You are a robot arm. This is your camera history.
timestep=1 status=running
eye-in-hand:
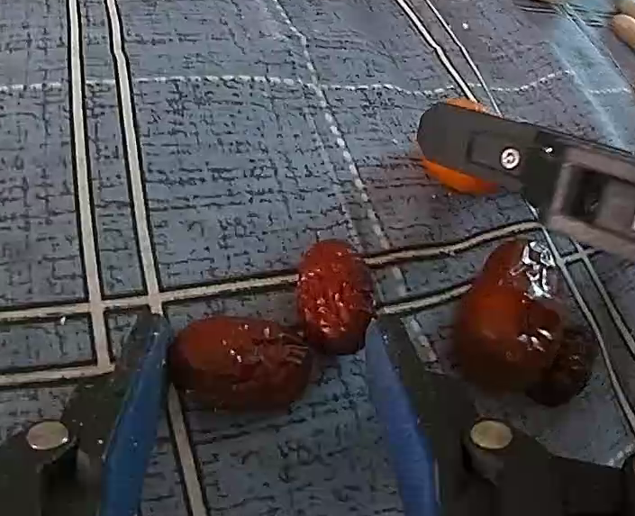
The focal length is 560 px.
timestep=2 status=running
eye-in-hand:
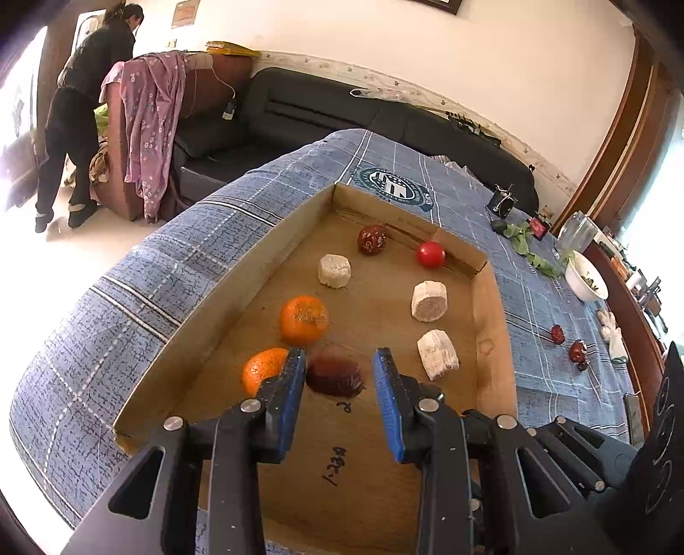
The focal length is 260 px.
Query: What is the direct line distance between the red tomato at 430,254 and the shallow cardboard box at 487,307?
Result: ~82 millimeters
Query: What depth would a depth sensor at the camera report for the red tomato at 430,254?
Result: ~268 millimeters
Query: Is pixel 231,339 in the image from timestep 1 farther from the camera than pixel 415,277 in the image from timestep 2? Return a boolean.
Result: False
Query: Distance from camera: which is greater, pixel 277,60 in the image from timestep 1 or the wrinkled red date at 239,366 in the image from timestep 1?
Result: Pixel 277,60 in the image from timestep 1
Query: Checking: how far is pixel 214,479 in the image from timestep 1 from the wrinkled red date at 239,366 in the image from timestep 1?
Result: ~27 millimeters
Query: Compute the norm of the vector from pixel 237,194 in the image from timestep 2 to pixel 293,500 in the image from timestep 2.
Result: ~282 millimeters
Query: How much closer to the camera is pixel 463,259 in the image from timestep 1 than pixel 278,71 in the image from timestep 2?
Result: 970 millimeters
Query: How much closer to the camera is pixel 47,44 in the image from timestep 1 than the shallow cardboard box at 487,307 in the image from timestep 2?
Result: 79 millimeters
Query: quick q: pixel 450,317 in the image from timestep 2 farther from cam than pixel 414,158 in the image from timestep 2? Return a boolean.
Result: False
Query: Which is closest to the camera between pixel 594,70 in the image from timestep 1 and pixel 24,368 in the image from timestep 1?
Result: Pixel 24,368 in the image from timestep 1
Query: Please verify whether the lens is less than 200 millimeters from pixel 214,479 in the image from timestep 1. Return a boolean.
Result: True
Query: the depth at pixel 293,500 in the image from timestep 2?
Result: ~101 millimeters
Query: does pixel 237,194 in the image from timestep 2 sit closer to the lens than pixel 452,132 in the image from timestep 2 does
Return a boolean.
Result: True
